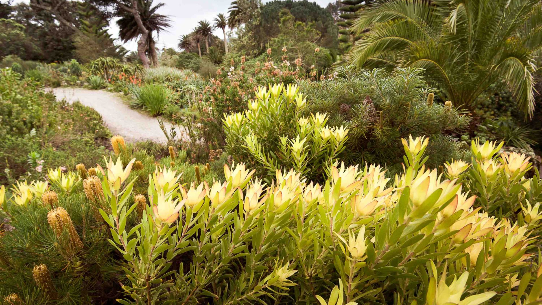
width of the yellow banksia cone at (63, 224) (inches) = 2
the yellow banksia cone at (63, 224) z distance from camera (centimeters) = 77
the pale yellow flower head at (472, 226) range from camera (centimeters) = 67
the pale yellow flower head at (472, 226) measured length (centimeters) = 10
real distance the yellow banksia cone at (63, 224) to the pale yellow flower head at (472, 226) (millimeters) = 988
